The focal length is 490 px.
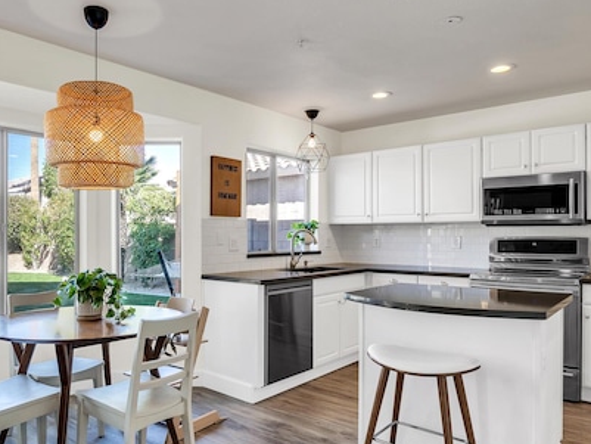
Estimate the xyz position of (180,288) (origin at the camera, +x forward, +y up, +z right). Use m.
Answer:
(4.09, -0.57, -0.99)

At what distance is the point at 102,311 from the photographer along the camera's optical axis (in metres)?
2.81

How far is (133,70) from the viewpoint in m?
3.59

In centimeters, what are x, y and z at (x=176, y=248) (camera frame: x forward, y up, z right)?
(423, -23, -106)

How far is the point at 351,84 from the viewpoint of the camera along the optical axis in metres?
4.16

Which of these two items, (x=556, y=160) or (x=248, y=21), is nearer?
(x=248, y=21)

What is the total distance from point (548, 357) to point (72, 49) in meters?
3.34

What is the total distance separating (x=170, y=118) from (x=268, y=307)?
5.57 ft

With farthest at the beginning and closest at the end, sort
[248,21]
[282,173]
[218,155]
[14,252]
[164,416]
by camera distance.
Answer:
[282,173]
[218,155]
[14,252]
[248,21]
[164,416]

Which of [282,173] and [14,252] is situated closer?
[14,252]

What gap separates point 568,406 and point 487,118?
8.71ft

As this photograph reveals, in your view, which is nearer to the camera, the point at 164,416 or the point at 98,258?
the point at 164,416

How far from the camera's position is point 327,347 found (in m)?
4.52

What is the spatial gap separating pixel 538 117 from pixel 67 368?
4.49m

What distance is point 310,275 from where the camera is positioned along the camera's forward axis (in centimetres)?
429

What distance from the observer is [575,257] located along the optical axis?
4546 mm

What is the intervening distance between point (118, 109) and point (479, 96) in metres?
3.36

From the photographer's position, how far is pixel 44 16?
267cm

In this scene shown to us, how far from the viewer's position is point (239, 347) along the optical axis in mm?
3886

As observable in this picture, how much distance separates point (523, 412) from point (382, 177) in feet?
10.5

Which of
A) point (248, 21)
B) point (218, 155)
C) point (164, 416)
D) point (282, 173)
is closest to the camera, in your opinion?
point (164, 416)

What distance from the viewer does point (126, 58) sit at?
132 inches

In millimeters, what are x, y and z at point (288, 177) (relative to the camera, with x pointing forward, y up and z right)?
(5328, 472, -98)
